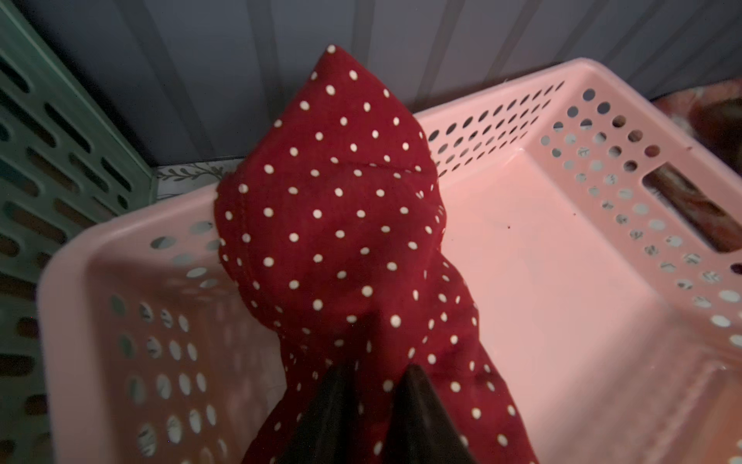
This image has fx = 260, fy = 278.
Q: Could you work out how far sideways the hand has to go to line up with the polka-dot skirt @ (341, 225)?
A: left: 1.0 cm
Q: In the gripper's camera frame: up or down to point at the polka-dot skirt @ (341, 225)?
[1] up
[2] down
A: [1] up
Q: The polka-dot skirt @ (341, 225) is how far from the camera?
[1] 2.0 cm
[2] 4.3 cm
[3] 9.2 cm
[4] 0.9 cm
A: [3] 9.2 cm
